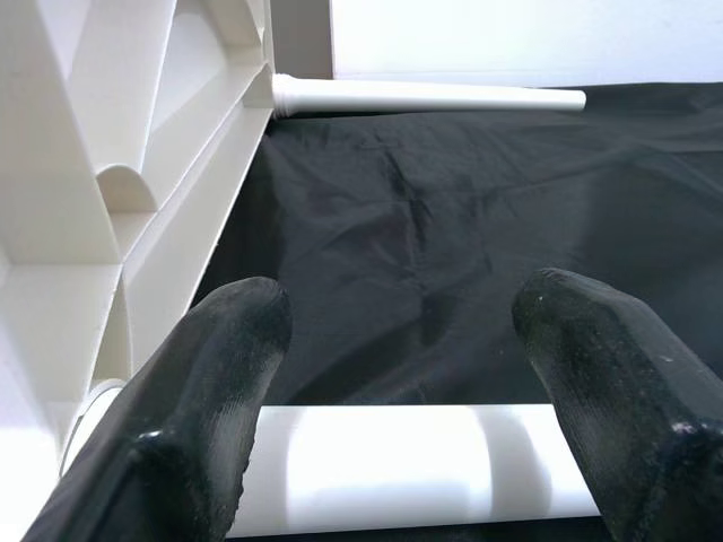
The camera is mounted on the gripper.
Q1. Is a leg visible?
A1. yes

